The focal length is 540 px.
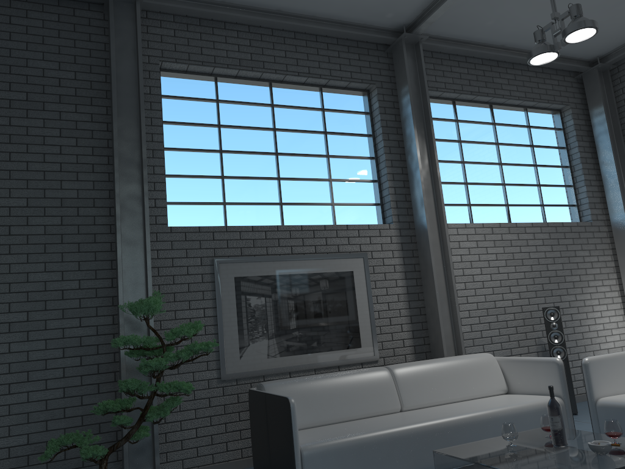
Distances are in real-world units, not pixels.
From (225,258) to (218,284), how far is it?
0.77 feet

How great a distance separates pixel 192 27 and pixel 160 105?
86 centimetres

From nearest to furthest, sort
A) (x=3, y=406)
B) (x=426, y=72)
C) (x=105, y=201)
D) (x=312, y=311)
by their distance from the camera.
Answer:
1. (x=3, y=406)
2. (x=105, y=201)
3. (x=312, y=311)
4. (x=426, y=72)

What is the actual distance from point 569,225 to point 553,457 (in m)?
4.23

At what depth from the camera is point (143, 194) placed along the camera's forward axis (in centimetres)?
425

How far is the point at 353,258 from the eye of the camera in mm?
5121

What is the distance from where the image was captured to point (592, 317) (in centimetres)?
621

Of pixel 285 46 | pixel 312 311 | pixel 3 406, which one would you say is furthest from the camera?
pixel 285 46

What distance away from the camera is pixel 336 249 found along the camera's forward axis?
509 centimetres

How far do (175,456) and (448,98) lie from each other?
465cm

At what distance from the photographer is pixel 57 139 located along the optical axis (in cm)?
430

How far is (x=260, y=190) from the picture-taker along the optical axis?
512cm

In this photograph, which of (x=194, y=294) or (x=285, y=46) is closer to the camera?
(x=194, y=294)

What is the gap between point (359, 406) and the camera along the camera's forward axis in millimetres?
3985

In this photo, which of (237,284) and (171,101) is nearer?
(237,284)

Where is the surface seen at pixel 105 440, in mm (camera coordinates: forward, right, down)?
(4018, -1538, 1529)

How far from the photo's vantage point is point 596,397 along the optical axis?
3.83 metres

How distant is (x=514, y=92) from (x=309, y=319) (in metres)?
3.80

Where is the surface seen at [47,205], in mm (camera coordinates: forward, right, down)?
(4182, -2044, -224)

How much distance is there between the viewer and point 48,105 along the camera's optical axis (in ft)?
14.2

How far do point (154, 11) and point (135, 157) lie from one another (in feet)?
4.85

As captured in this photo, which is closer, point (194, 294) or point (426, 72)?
point (194, 294)

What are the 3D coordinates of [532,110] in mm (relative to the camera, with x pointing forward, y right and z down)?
(6769, 2752, -1546)
